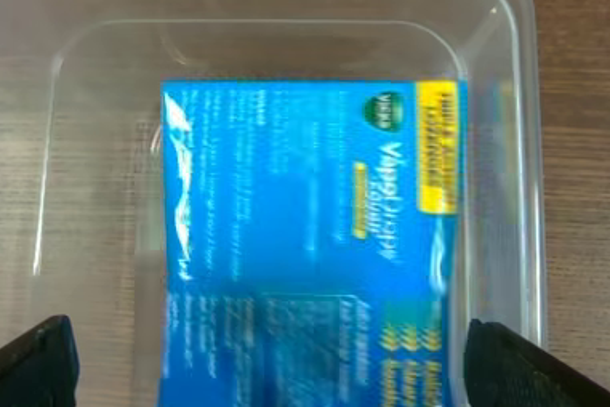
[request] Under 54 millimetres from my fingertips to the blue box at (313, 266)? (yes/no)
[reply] Yes
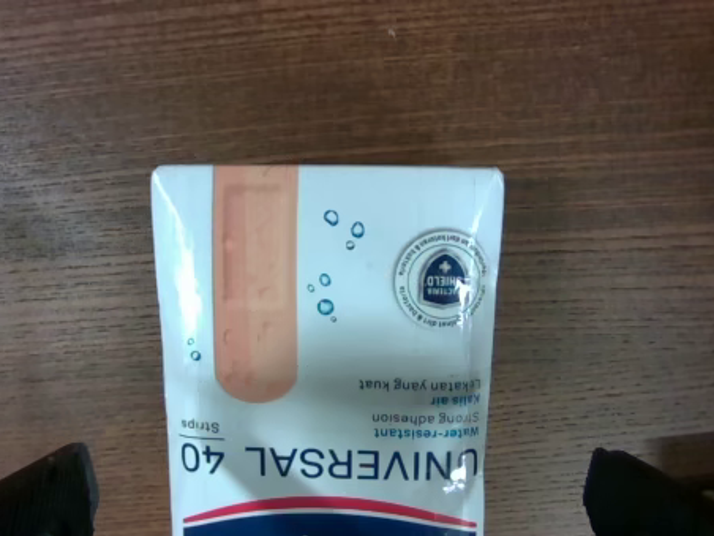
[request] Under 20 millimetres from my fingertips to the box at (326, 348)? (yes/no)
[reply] No
